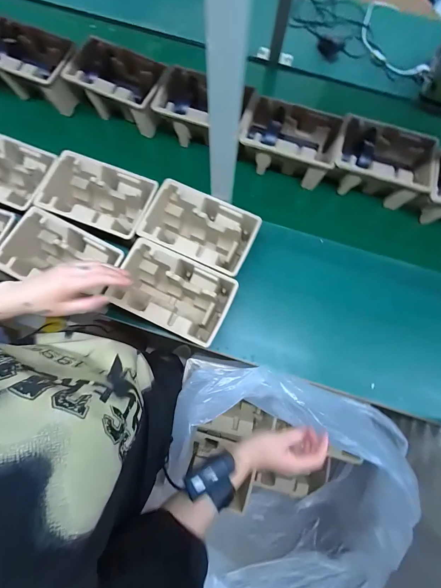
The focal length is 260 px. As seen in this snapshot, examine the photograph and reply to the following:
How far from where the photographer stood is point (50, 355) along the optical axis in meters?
0.333

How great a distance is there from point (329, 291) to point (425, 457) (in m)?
0.413

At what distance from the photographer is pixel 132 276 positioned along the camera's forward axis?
1.763 ft

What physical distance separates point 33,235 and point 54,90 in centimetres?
39.8

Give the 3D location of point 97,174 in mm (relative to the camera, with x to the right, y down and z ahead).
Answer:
(-274, -267, 572)

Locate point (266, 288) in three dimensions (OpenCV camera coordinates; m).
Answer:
(0.118, -0.015, 0.647)

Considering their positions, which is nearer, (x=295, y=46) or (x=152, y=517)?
(x=152, y=517)

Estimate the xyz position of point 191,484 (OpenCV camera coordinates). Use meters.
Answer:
(-0.038, 0.251, 0.339)

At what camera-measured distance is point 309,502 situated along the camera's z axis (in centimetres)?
69.3

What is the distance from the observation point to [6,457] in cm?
16.9

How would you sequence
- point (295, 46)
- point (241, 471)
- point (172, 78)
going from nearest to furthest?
1. point (241, 471)
2. point (172, 78)
3. point (295, 46)

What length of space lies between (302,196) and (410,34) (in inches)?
27.83

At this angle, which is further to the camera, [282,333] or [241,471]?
[282,333]

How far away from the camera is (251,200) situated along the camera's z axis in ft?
2.241

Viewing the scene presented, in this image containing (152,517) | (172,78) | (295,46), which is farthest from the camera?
(295,46)

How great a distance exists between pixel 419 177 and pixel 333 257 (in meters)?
0.272

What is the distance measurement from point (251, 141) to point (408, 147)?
14.64 inches

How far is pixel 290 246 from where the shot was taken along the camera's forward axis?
0.637 meters

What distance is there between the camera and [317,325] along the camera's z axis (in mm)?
652

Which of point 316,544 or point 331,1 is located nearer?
point 316,544

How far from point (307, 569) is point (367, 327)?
0.555 metres

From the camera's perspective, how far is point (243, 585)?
1.750 ft

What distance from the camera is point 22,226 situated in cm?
53.0
